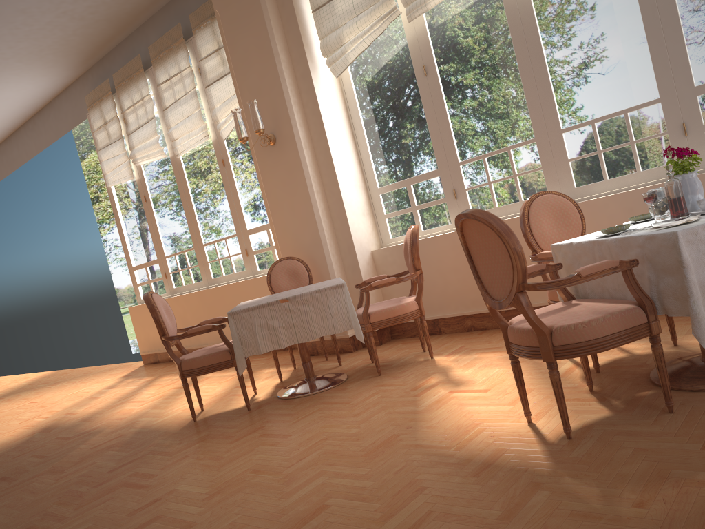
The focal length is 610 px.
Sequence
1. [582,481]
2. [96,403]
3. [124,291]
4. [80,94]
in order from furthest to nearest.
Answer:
[124,291] → [80,94] → [96,403] → [582,481]

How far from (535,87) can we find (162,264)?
17.1ft

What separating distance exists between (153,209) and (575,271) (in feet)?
21.0

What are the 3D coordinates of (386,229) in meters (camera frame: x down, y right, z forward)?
(-0.38, 0.30, 5.35)

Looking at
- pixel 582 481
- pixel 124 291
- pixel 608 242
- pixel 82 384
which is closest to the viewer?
pixel 582 481

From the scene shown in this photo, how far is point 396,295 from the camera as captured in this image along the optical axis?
523cm

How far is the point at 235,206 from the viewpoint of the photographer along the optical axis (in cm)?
661

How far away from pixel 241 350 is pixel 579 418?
2.14m

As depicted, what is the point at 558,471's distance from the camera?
2054mm

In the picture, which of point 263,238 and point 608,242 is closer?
point 608,242

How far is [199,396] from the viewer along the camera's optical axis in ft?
14.5

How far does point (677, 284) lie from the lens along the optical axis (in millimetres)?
2169

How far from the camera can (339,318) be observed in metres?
3.91

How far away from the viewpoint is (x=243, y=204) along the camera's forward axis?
6.52 m

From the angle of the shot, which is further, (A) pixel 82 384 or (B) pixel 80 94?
(B) pixel 80 94

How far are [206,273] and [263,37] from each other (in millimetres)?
2992

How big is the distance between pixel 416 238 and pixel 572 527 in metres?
2.65

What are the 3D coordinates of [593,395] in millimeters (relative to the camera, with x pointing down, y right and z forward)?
(545, 1065, 2702)

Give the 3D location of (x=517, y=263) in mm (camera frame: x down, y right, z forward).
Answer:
(-30, 594, 2198)

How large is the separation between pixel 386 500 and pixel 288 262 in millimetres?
3198

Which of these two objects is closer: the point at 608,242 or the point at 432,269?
the point at 608,242

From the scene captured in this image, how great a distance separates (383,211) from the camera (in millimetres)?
5335

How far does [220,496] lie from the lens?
2.62 meters
